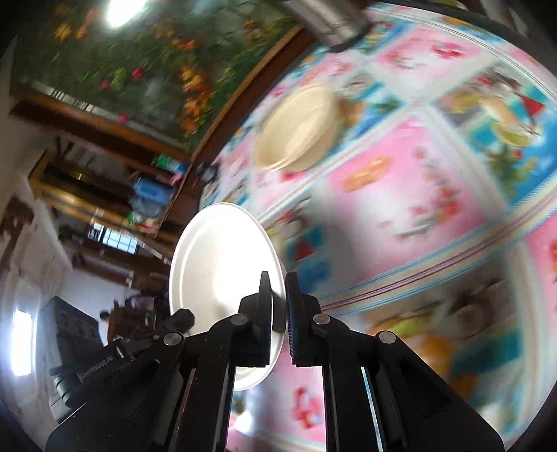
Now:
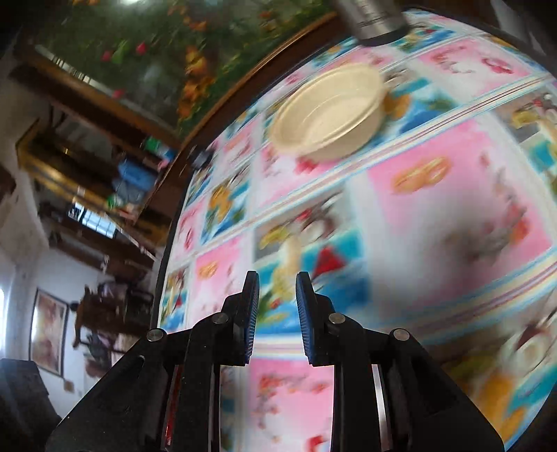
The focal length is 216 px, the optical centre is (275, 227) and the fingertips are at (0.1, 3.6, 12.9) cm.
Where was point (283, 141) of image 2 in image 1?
[264, 161]
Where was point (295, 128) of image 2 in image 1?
[274, 148]
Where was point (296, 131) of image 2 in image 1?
[275, 150]
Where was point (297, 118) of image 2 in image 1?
[275, 137]
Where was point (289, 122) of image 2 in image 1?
[268, 143]
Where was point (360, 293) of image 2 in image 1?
[322, 272]
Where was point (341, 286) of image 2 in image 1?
[310, 268]
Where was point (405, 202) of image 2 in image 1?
[355, 198]
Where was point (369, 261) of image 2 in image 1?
[330, 247]
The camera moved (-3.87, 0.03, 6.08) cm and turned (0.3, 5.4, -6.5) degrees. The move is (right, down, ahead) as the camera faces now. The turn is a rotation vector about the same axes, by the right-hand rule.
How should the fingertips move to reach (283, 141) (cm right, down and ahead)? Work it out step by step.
Match in image 1: (264, 161)
Lens distortion: small
Without the rotation = (264, 161) rotated by (-0.3, -5.4, 6.5) degrees = (251, 160)
Shift in x = 251 - 283 = -32 px
Pixels from centre = 251 - 275 = -24 px
Depth = (focal length * move right - pixels from centre * move ahead) / shift = (216 * (-3.87) - (-24) * 6.08) / (-32) = (-835.92 - (-145.92)) / (-32) = -690 / (-32) = 21.6 cm
Right of the camera ~ 0.9 cm
Down from the camera ~ -9.1 cm
Offset = (right, down, depth) - fingertips = (0.9, -9.1, 21.6) - (0.1, 3.6, 12.9) = (0.8, -12.7, 8.7) cm
Would closing now pinch that exact spot? no
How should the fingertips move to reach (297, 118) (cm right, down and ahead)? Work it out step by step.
Match in image 1: (275, 137)
Lens distortion: small
Without the rotation = (275, 137) rotated by (-0.3, -5.4, 6.5) degrees = (265, 138)
Shift in x = 265 - 297 = -32 px
Pixels from centre = 265 - 275 = -10 px
Depth = (focal length * move right - pixels from centre * move ahead) / shift = (216 * (-3.87) - (-10) * 6.08) / (-32) = (-835.92 - (-60.8)) / (-32) = -775.12 / (-32) = 24.2 cm
Right of the camera ~ 2.7 cm
Down from the camera ~ -13.6 cm
Offset = (right, down, depth) - fingertips = (2.7, -13.6, 24.2) - (0.1, 3.6, 12.9) = (2.6, -17.2, 11.3) cm
Would closing now pinch that exact spot? no
